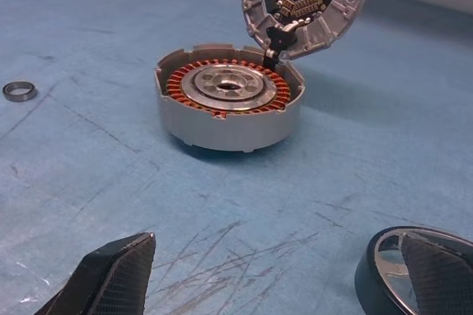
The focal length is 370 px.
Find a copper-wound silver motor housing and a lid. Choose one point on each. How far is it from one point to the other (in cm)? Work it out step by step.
Copper-wound silver motor housing: at (223, 102), depth ≈ 21.7 cm
Lid: at (317, 12), depth ≈ 24.7 cm
Offset in the image plane ≈ 9.4 cm
Depth offset = 24.7 − 21.7 = 3.0 cm
Straight-line distance = √(offset in the image plane² + depth offset²) = √(9.4² + 3.0²) = 9.9 cm
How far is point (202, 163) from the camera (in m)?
0.220
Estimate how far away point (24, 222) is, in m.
0.179
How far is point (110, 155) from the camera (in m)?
0.218
